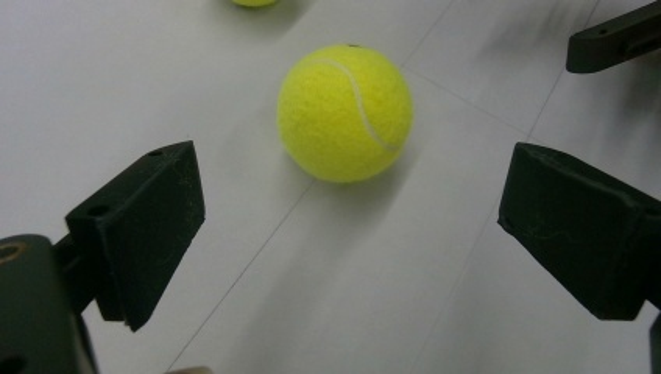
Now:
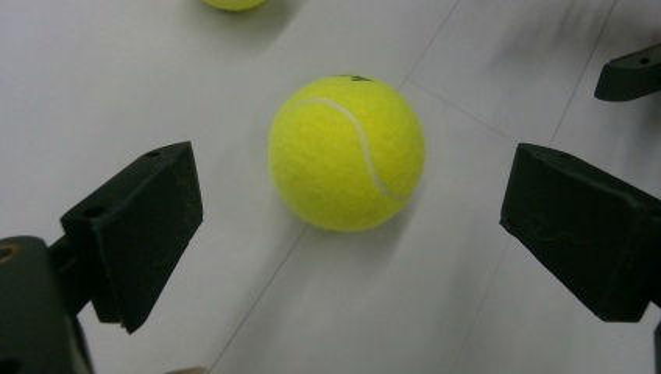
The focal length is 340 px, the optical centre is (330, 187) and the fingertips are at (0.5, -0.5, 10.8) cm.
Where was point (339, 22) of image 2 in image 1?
[343, 18]
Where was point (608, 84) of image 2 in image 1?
[576, 57]
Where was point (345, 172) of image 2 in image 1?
[340, 116]
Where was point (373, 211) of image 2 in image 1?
[365, 154]
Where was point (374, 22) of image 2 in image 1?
[375, 18]
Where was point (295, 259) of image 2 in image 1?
[295, 218]
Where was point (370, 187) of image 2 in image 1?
[362, 131]
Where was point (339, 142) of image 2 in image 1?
[335, 91]
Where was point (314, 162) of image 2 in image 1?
[314, 109]
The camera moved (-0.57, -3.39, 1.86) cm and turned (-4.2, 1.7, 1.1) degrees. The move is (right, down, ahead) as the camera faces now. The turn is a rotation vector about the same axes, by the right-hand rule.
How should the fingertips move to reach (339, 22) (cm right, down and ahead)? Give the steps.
Match in image 1: (343, 18)
Lens distortion: small
Without the rotation = (343, 18) rotated by (4.2, -1.7, -1.1) degrees = (330, -14)
Disparity in y = -14 − 22 = -36 px
Pixels from centre = -14 − 187 = -201 px
Depth = (focal length × move down − pixels from centre × move ahead) / disparity = (340 × (-3.39) − (-201) × 1.86) / (-36) = (-1152.6 − (-373.86)) / (-36) = -778.74 / (-36) = 21.6 cm
Right of the camera = (x − centre x) × depth / focal length = (339 − 330) × 21.6 / 340 = 0.6 cm
Down from the camera = (y − centre y) × depth / focal length = (22 − 187) × 21.6 / 340 = -10.5 cm
Offset = (right, down, depth) − fingertips = (0.6, -10.5, 21.6) − (0.5, -0.5, 10.8) = (0.1, -10.0, 10.8) cm
Between the fingers? no
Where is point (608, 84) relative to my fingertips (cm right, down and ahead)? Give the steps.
Match in image 1: (576, 57)
Lens distortion: small
Without the rotation = (576, 57) rotated by (4.2, -1.7, -1.1) degrees = (566, 26)
Disparity in y = 26 − 84 = -58 px
Pixels from centre = 26 − 187 = -161 px
Depth = (focal length × move down − pixels from centre × move ahead) / disparity = (340 × (-3.39) − (-161) × 1.86) / (-58) = (-1152.6 − (-299.46)) / (-58) = -853.14 / (-58) = 14.7 cm
Right of the camera ≈ 12.2 cm
Down from the camera ≈ -4.5 cm
Offset = (right, down, depth) − fingertips = (12.2, -4.5, 14.7) − (0.5, -0.5, 10.8) = (11.7, -4.0, 3.9) cm
Between the fingers? no
